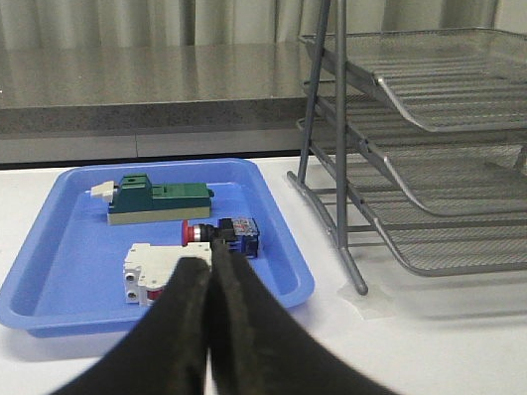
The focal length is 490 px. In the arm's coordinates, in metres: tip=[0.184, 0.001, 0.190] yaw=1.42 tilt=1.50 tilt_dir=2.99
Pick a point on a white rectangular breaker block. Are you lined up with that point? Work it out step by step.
White rectangular breaker block: pixel (148, 265)
Going straight down, the gripper lands: below the image
Gap right in the image ≈ -0.049 m
Gap up in the image ≈ 0.256 m
Image right, in the arm's axes = (cos(yaw), sin(yaw)) = (cos(1.42), sin(1.42)) = (0.150, 0.989)
Image up, in the arm's axes = (-sin(yaw), cos(yaw)) = (-0.989, 0.150)
Move = gap right × image right + gap up × image up = -0.049 × (0.150, 0.989) + 0.256 × (-0.989, 0.150) = (-0.261, -0.010) m
New position = tip + move = (0.184, 0.001) + (-0.261, -0.010) = (-0.077, -0.009) m
Length of the move = √((-0.261)² + (-0.010)²) = 0.261 m
Lined up (within 0.02 m)? 0.261 ≥ 0.02, so no
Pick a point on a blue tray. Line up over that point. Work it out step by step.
Blue tray: pixel (63, 288)
Going straight down, the gripper lands: below the image
Gap right in the image ≈ -0.130 m
Gap up in the image ≈ 0.276 m
Image right, in the arm's axes = (cos(yaw), sin(yaw)) = (cos(1.42), sin(1.42)) = (0.150, 0.989)
Image up, in the arm's axes = (-sin(yaw), cos(yaw)) = (-0.989, 0.150)
Move = gap right × image right + gap up × image up = -0.130 × (0.150, 0.989) + 0.276 × (-0.989, 0.150) = (-0.292, -0.087) m
New position = tip + move = (0.184, 0.001) + (-0.292, -0.087) = (-0.108, -0.086) m
Length of the move = √((-0.292)² + (-0.087)²) = 0.305 m
Lined up to begin with (within 0.02 m)? 0.305 ≥ 0.02, so no
